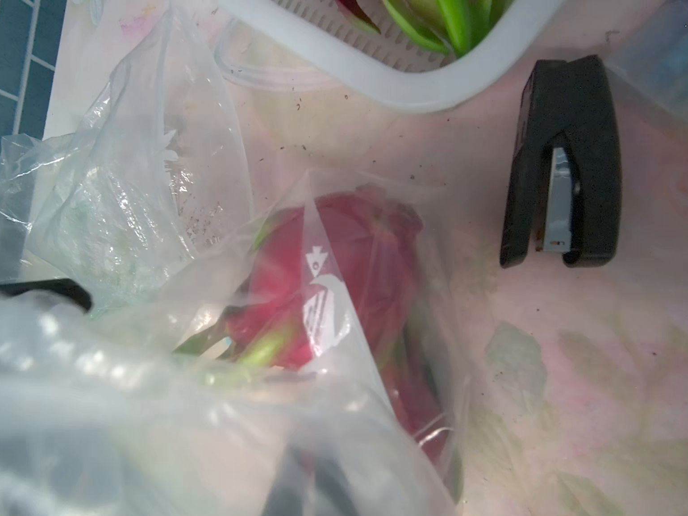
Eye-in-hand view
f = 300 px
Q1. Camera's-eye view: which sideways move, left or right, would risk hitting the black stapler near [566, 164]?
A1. right

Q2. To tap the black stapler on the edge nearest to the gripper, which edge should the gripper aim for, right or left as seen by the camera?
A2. left

